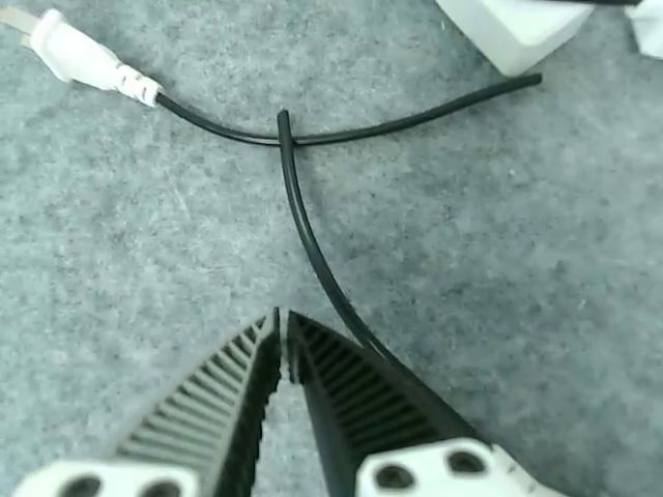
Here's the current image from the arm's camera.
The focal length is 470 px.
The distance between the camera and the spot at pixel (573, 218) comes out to 0.14 m.
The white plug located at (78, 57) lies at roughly 0.14 m from the camera.
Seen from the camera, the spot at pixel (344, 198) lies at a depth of 0.14 m.
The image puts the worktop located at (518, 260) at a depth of 0.14 m.
